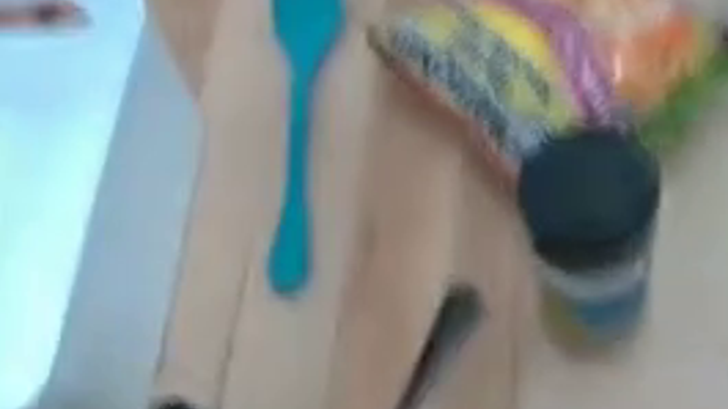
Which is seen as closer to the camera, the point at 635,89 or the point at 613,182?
the point at 613,182

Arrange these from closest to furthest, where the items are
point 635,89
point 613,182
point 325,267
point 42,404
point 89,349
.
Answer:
point 613,182, point 42,404, point 89,349, point 635,89, point 325,267

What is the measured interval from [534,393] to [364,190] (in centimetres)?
12.5

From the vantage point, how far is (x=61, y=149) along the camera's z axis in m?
0.462

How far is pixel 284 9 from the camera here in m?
0.465

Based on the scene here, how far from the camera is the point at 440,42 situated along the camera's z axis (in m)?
0.394

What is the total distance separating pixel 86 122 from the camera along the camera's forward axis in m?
0.466

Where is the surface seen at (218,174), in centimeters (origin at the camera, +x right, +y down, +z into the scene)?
(-6.7, -1.3, 43.6)

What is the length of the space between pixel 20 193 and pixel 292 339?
0.163 m

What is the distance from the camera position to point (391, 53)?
1.351 feet

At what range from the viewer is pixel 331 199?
0.415m

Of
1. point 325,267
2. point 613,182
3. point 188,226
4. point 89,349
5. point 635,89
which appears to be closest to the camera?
point 613,182

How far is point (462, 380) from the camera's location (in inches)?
14.06

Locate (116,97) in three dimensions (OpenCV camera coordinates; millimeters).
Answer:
(-92, -39, 359)

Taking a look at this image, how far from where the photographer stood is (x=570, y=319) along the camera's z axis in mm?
317

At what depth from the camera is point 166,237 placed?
1.324 feet

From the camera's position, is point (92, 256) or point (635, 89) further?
point (635, 89)

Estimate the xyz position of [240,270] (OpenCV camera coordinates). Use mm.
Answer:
(-54, 31, 408)

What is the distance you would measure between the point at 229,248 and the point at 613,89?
0.604 ft

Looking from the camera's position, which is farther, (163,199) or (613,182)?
(163,199)

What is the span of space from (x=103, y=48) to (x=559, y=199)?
0.246 m

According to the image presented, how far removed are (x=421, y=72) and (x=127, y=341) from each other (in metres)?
0.168

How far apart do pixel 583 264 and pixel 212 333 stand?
0.611ft
